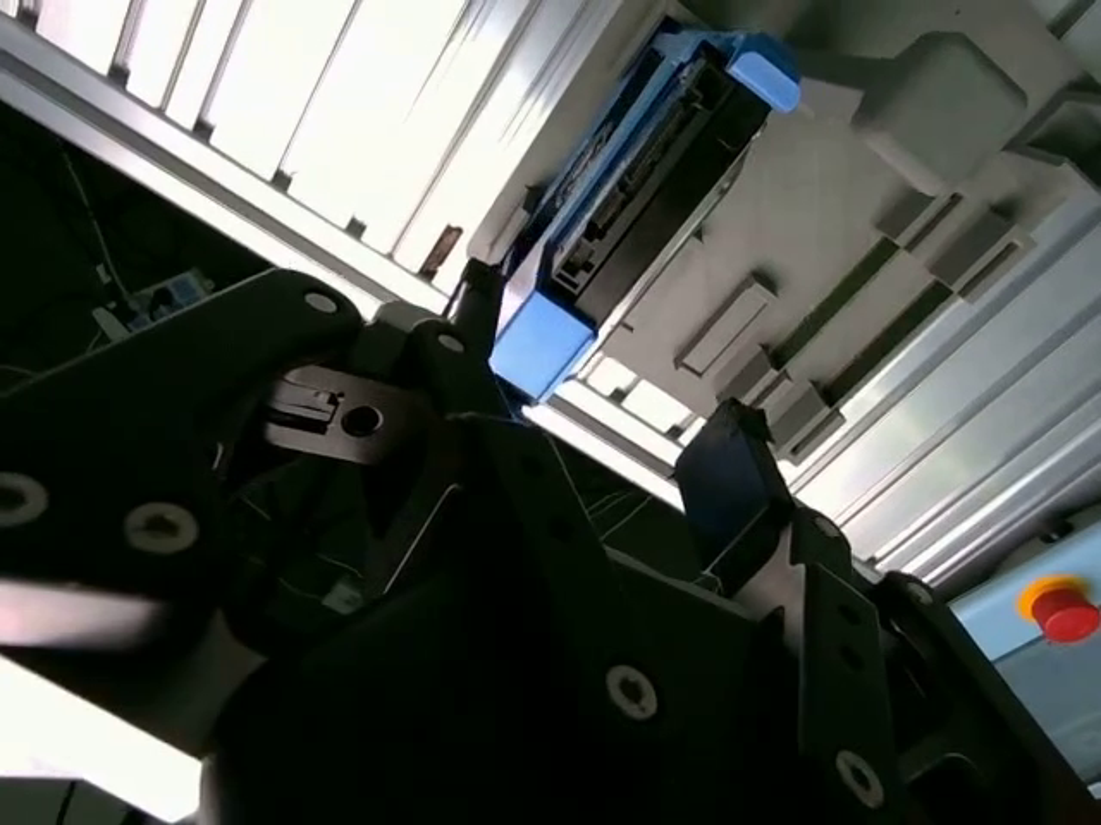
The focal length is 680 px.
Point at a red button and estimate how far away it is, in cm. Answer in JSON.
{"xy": [1064, 614], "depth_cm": 36.2}
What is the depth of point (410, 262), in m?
0.34
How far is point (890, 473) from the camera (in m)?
0.39
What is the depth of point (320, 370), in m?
0.10
